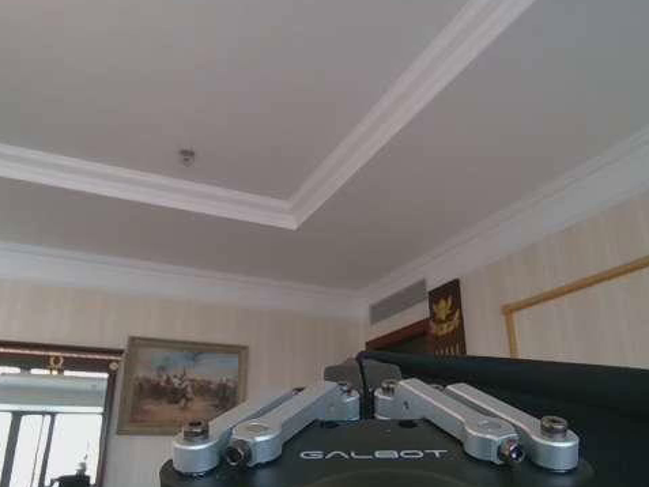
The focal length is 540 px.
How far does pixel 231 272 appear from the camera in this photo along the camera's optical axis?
3.87 meters

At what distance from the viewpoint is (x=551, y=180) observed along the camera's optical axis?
2.68 meters

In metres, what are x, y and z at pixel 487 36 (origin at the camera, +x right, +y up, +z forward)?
(0.545, 0.693, 1.790)

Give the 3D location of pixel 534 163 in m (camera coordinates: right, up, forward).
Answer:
(0.990, 0.376, 2.528)

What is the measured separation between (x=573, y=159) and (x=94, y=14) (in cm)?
209.9

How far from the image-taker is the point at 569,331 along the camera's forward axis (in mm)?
2507

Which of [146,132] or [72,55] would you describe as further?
[146,132]

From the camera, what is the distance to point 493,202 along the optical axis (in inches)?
114.30

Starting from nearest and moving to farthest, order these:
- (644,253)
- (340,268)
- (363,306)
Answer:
(644,253) → (340,268) → (363,306)

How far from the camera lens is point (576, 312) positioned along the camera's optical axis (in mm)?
2486

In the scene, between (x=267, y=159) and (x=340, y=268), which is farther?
(x=340, y=268)

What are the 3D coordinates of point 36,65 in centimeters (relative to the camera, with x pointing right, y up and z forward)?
(-109.6, 67.5, 204.0)

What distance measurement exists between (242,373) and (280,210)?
1.29 metres

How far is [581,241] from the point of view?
8.297ft

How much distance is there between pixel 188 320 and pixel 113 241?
2.461ft

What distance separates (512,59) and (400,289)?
2232 mm

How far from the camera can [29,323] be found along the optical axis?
10.695ft

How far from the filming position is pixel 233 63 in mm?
2045

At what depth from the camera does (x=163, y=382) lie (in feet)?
11.39

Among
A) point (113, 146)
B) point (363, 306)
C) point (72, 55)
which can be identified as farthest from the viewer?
point (363, 306)

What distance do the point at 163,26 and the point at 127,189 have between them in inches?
45.06

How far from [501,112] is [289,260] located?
190.7 centimetres

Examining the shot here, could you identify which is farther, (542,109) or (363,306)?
(363,306)
